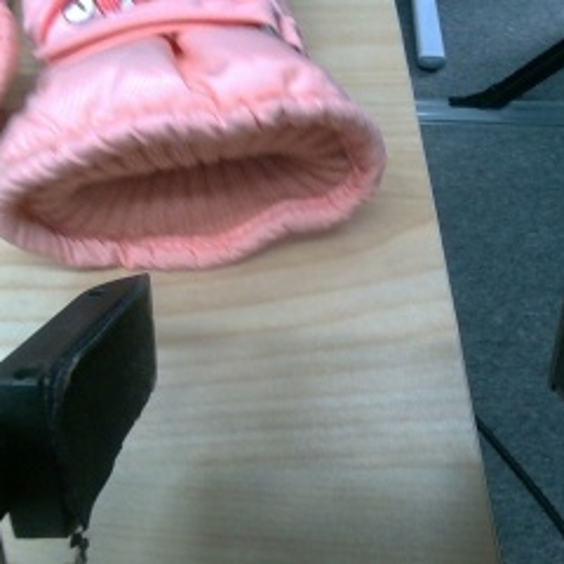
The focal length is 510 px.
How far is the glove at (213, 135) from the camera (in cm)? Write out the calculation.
Actual size ≈ 9.2 cm
Edges: (3, 135), (379, 135)
Apparent size = 379 − 3 = 376 px
Depth = focal length × actual size / apparent size = 510 × 9.2 / 376 = 12.5 cm
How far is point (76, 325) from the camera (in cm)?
7.5
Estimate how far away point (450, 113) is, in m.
1.176
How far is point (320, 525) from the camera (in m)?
0.109
